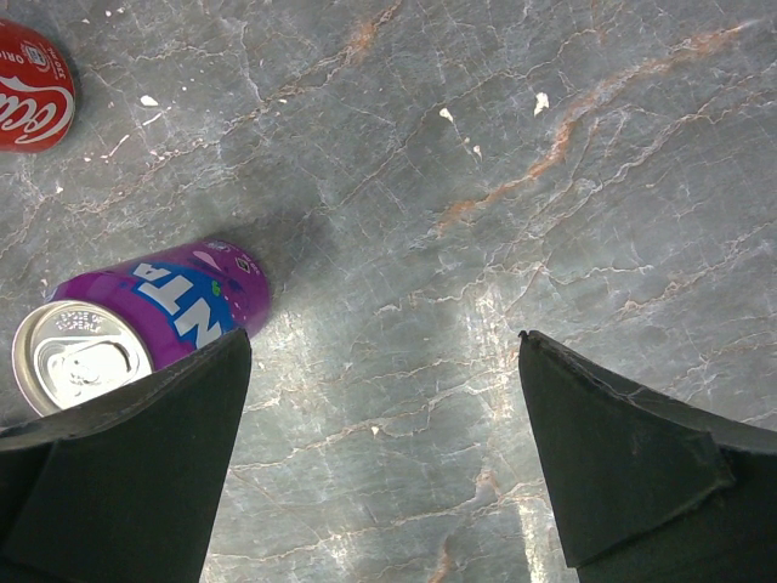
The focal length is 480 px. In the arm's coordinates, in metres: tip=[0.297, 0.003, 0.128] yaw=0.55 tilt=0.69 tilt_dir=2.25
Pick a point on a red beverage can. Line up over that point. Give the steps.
Red beverage can: pixel (37, 81)
Spot straight below the gripper: (406, 279)
Error right in the picture ≈ -0.177 m
Error up in the picture ≈ 0.100 m
Picture right, in the arm's axes = (cos(yaw), sin(yaw)) = (cos(0.55), sin(0.55)) = (0.853, 0.523)
Picture up, in the arm's axes = (-sin(yaw), cos(yaw)) = (-0.523, 0.853)
Move = error right × picture right + error up × picture up = -0.177 × (0.853, 0.523) + 0.100 × (-0.523, 0.853) = (-0.203, -0.007) m
Goal = tip + move = (0.297, 0.003) + (-0.203, -0.007) = (0.094, -0.004) m
Length of the move = √((-0.203)² + (-0.007)²) = 0.203 m
Lined up to begin with (within 0.02 m)? 0.203 ≥ 0.02, so no
